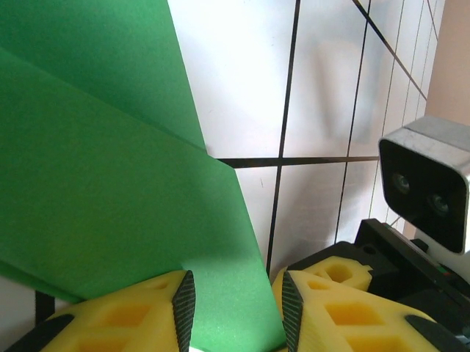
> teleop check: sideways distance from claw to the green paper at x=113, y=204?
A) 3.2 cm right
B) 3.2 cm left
B) 3.2 cm left
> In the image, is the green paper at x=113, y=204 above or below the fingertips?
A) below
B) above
B) above
